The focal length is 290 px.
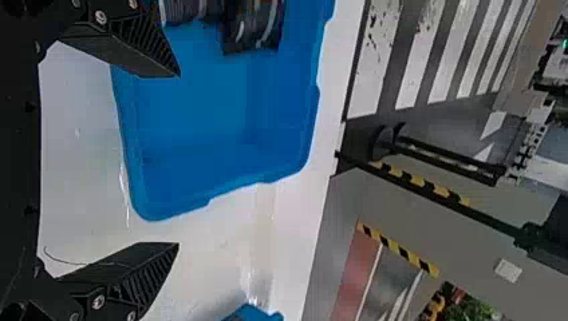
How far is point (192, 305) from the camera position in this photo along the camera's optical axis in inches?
18.64

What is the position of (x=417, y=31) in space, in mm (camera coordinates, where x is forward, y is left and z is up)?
(2262, -1045, 1010)

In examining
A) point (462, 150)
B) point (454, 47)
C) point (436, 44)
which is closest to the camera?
point (436, 44)

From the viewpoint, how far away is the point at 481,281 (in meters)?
2.104

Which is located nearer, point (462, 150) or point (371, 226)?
point (371, 226)

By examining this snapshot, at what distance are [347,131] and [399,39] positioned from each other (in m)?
0.788

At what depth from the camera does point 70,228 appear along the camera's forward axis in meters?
0.297

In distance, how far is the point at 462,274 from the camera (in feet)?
7.189

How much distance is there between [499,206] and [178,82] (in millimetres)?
2472

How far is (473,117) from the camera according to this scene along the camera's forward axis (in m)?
4.618

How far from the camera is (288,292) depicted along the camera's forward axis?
2.271ft

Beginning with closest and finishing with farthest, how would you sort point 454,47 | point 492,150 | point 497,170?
point 497,170, point 454,47, point 492,150

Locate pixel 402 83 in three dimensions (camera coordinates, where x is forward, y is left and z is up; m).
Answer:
(2.426, -0.993, 0.639)

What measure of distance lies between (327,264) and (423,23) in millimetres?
2245

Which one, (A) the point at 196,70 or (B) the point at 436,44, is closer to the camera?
(A) the point at 196,70

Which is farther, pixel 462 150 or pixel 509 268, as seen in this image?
pixel 462 150

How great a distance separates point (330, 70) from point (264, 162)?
0.215 meters

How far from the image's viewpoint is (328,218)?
2395 millimetres

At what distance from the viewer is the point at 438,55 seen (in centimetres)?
274.1

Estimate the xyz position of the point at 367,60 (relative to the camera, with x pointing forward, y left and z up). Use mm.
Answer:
(1923, -555, 658)

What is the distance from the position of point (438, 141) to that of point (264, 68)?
3.937 metres

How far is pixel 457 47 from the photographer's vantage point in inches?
118.36

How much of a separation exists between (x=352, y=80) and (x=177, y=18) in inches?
69.33
